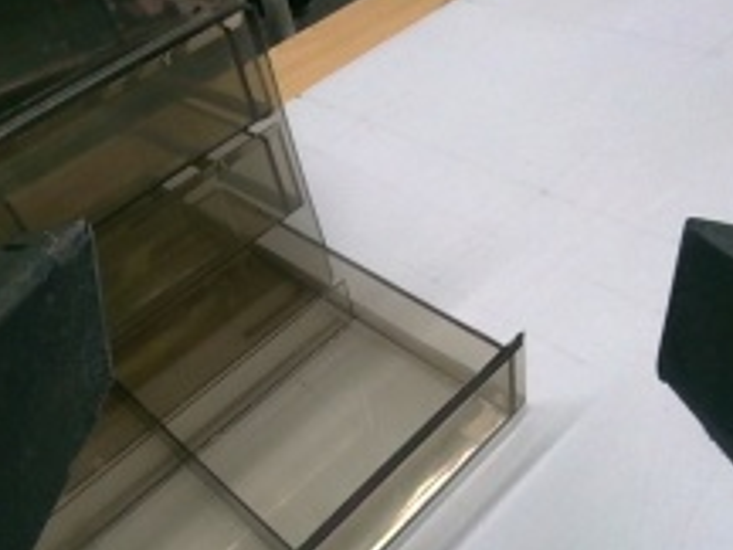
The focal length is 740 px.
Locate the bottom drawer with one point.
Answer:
(310, 466)

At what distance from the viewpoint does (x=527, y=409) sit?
11.71 inches

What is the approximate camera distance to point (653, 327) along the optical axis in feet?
1.046

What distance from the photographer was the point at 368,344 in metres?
0.328

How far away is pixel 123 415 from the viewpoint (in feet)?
1.017
